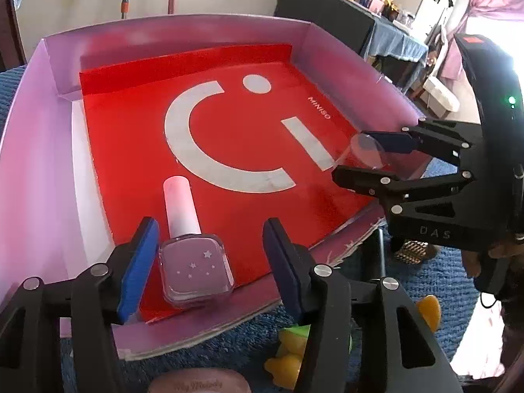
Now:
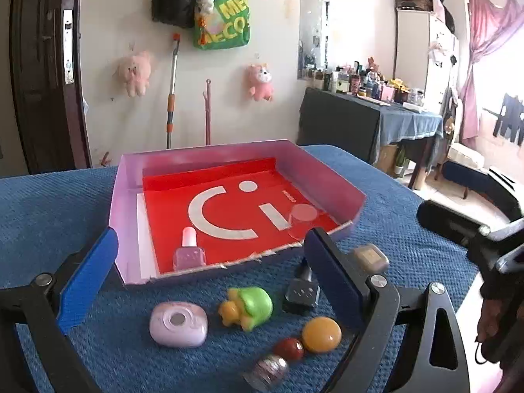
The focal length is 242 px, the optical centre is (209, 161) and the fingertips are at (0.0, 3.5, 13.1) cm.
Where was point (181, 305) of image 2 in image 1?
[204, 388]
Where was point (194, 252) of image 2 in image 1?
[204, 253]
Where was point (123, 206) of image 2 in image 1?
[47, 129]
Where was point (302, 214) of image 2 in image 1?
[361, 148]
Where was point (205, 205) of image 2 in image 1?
[193, 118]
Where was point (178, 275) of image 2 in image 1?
[193, 336]
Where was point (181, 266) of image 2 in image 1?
[184, 293]
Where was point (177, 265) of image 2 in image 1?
[175, 290]
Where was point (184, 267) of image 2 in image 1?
[190, 295]
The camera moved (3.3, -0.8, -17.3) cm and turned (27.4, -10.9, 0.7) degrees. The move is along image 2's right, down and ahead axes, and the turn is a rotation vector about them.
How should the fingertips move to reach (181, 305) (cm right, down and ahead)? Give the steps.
In image 1: (204, 388)
Lens distortion: too large to triangulate
Depth ~ 19.0 cm
Right of the camera ~ -2.5 cm
Down from the camera ~ 13.1 cm
From the fingertips = (right, down, depth) - fingertips = (-2.5, 13.1, 19.0) - (0.0, 3.5, 13.1) = (-2.5, 9.6, 5.9) cm
Between the fingers? no
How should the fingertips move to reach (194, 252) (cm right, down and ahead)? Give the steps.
In image 1: (204, 253)
Lens distortion: small
With the camera's turn undone = (204, 253) rotated by (-27.4, 10.9, -0.7) degrees = (262, 436)
Shift in y = 436 - 252 = 184 px
Pixels from centre = 436 - 161 = 275 px
Depth = (focal length * move down - pixels from centre * move ahead) / shift = (242 * (-0.8) - 275 * (-17.3)) / 184 = (-193.6 - (-4757.5)) / 184 = 4563.9 / 184 = 24.8 cm
Right of the camera ~ -1.6 cm
Down from the camera ~ 9.8 cm
From the fingertips = (right, down, depth) - fingertips = (-1.6, 9.8, 24.8) - (0.0, 3.5, 13.1) = (-1.6, 6.3, 11.7) cm
Between the fingers? no
